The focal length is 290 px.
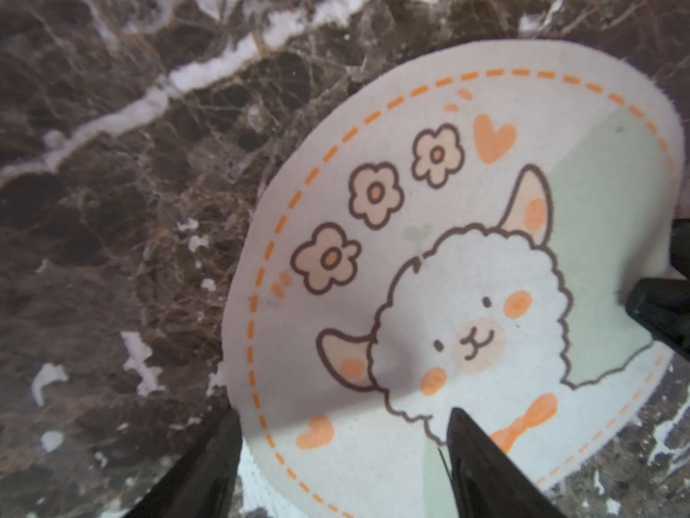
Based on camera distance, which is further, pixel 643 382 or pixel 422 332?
pixel 643 382

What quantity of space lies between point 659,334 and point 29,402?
8.28 inches

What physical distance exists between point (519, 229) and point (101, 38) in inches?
5.05

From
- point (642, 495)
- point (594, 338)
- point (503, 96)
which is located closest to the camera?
point (503, 96)

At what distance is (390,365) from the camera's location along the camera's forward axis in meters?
0.103

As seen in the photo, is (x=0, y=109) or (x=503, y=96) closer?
(x=0, y=109)

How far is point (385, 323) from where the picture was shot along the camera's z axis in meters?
0.099

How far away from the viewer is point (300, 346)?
94 millimetres

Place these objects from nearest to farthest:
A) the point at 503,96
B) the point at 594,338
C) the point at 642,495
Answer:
the point at 503,96 → the point at 594,338 → the point at 642,495

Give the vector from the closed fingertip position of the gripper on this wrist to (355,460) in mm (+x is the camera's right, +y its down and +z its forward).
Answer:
(4, 20, 13)

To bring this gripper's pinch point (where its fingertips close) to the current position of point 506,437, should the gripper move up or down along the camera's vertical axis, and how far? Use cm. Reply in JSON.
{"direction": "down", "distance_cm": 2.0}

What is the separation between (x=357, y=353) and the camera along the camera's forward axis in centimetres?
9.9

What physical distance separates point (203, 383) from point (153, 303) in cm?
2.7

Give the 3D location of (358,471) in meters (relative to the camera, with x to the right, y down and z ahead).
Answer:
(0.005, 0.075, 0.110)

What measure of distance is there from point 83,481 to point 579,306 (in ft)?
0.593

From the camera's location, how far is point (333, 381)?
9.9 centimetres

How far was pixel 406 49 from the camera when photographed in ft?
0.267

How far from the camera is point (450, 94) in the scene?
0.284 feet

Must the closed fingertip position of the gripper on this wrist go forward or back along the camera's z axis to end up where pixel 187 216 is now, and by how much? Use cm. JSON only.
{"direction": "back", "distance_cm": 1.7}

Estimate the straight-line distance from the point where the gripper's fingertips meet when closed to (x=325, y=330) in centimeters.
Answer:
2.9

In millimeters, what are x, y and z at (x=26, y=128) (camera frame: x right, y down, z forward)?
(-74, -28, 67)

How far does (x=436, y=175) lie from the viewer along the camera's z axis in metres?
0.091

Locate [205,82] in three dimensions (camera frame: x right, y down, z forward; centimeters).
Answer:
(-3.5, -4.1, 7.3)

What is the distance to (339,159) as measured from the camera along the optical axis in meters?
0.084

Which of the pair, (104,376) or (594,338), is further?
(594,338)

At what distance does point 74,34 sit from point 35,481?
11.4cm

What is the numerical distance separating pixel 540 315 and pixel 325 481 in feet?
0.329
